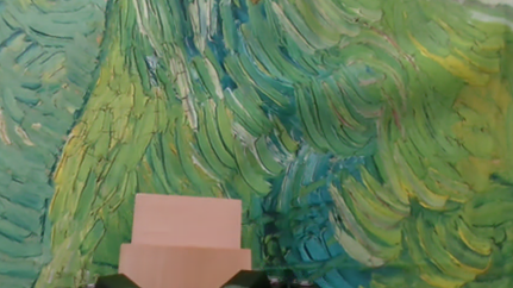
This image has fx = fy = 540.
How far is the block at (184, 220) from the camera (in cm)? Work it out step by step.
True span ≈ 6.0 cm
Edge pixels: (134, 218), (241, 224)
Span in pixels = √((241 − 134)² + (224 − 218)²) = 107 px
Distance = focal length × true span ÷ span in pixels = 540 × 6.0 ÷ 107 = 30.3 cm
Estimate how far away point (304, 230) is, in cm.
36.0
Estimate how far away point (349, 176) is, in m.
0.37
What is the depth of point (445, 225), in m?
0.37
